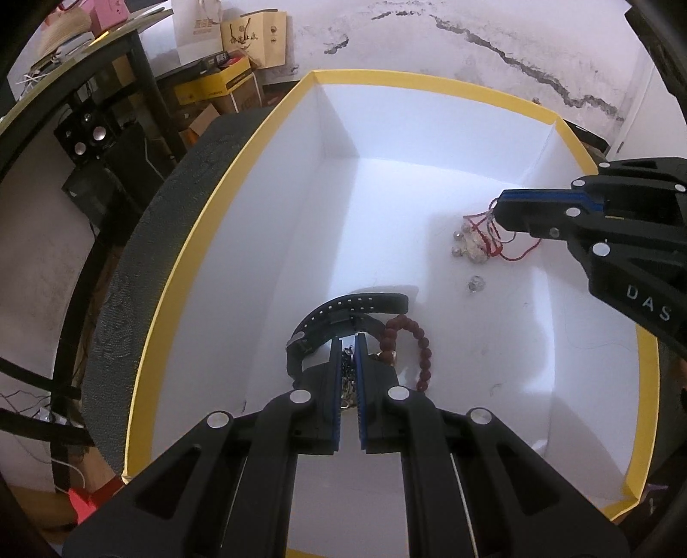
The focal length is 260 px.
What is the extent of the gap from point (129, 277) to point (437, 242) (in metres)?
0.329

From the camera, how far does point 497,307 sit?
0.613 feet

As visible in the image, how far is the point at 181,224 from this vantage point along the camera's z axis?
0.835ft

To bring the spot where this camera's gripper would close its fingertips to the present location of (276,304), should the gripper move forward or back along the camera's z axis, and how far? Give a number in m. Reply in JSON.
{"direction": "forward", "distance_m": 0.069}

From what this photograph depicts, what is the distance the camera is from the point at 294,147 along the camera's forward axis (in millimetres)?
195

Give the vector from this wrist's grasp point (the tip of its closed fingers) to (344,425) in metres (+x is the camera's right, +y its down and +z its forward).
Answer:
(0.000, 0.064, 0.028)

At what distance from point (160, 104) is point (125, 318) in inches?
27.32

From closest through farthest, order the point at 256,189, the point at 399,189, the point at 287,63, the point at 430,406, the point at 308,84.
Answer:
the point at 430,406 < the point at 256,189 < the point at 308,84 < the point at 399,189 < the point at 287,63

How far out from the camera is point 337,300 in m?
0.172

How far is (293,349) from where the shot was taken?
15.8 centimetres

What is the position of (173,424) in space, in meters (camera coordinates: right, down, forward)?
(-0.083, 0.071, 0.093)

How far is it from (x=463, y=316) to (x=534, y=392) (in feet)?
0.298

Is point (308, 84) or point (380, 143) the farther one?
point (380, 143)

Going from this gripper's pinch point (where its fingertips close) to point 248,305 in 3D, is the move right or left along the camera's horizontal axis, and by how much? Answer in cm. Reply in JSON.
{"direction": "left", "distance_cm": 6.3}

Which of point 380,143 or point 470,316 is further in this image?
point 380,143

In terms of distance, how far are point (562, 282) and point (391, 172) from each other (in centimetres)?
20.1

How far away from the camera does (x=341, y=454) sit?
149 millimetres

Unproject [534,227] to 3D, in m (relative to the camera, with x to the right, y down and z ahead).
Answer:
(0.091, -0.025, 0.101)

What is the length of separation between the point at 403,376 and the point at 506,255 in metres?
0.143

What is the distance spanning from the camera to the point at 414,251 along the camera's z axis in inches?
8.44

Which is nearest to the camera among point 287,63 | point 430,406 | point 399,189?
point 430,406

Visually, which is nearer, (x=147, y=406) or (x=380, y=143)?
(x=147, y=406)

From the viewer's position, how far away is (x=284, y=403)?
7.5 centimetres

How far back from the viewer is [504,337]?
176 mm

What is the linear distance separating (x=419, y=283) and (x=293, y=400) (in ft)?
0.490

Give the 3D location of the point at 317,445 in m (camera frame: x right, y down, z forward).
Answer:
(-0.008, 0.049, 0.066)

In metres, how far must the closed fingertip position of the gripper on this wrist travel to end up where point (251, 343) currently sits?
0.079
